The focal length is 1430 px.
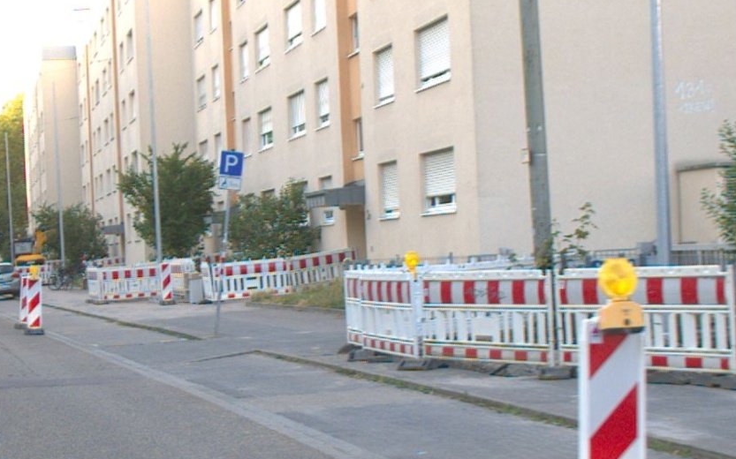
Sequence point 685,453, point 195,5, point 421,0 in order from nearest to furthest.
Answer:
point 685,453
point 421,0
point 195,5

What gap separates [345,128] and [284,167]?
8.13 meters

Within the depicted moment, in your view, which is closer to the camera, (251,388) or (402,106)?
(251,388)

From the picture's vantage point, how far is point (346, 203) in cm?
3915

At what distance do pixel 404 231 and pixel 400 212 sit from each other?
0.72m

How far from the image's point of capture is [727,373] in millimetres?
13961

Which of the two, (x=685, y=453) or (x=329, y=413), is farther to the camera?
(x=329, y=413)

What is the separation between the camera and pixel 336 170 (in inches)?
1644

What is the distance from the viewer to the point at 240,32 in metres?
54.8

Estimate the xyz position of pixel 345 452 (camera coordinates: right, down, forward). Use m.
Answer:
(-0.18, 1.68, 11.27)

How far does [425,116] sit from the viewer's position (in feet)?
110

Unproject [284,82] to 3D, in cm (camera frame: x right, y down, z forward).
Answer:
(-283, -470, 4788)

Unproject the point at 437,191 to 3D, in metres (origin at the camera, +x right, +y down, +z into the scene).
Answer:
(1.59, -0.82, 33.33)

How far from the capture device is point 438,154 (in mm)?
33311

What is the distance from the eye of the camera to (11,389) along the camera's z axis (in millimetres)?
17140

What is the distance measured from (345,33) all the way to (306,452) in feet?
99.4

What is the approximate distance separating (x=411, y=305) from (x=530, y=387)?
2968 millimetres

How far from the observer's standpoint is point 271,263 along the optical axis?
3978 centimetres

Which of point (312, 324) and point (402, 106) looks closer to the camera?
point (312, 324)

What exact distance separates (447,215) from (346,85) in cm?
949

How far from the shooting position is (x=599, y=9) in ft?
102

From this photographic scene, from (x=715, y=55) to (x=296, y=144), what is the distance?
1767cm

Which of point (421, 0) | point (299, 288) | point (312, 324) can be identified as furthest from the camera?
point (299, 288)
